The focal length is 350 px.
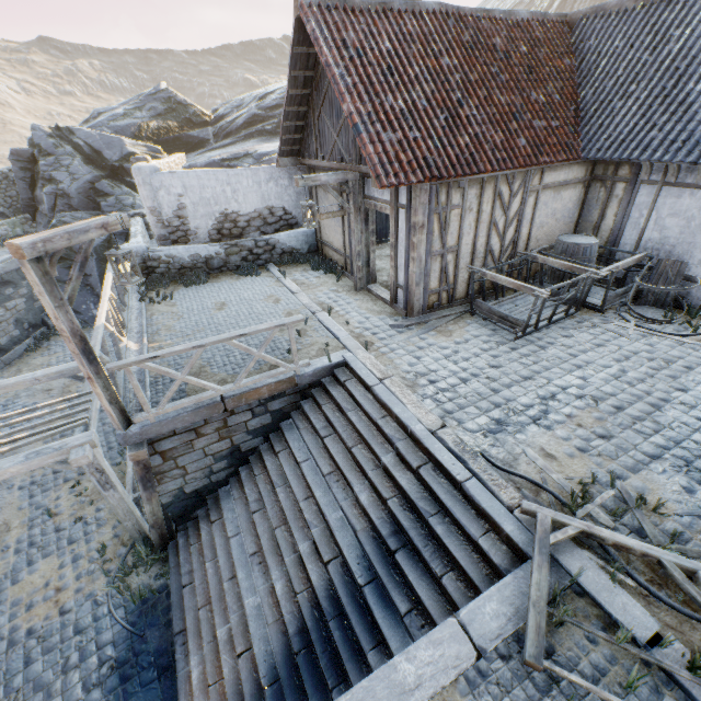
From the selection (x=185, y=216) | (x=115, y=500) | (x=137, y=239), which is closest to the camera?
(x=115, y=500)

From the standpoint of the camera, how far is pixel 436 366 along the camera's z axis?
21.6 ft

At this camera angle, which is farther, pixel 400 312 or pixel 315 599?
pixel 400 312

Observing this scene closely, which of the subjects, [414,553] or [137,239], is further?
[137,239]

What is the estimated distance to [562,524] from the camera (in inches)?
150

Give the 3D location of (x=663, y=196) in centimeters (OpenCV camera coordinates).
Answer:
(681, -335, 763)

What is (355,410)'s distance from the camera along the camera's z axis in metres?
6.22

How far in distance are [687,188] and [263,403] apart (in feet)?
31.8

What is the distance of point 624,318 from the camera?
7.58 metres

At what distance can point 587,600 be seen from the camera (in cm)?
335

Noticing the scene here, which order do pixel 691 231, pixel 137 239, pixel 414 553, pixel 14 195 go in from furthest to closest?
pixel 14 195
pixel 137 239
pixel 691 231
pixel 414 553

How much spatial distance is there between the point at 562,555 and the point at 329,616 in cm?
297

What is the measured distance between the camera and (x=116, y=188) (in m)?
16.6

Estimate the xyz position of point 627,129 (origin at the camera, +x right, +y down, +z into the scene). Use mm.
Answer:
(5890, -4701, 7465)

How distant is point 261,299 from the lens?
9625 mm

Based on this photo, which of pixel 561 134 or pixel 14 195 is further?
pixel 14 195

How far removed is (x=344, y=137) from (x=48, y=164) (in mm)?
16426

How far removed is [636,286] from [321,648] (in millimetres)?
8851

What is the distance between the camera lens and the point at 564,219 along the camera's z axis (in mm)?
8984

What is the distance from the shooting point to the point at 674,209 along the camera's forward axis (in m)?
7.54

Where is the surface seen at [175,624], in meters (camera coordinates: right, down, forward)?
(-2.99, 4.70, 6.01)

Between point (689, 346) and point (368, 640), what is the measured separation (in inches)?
298

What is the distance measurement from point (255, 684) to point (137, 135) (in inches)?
1021
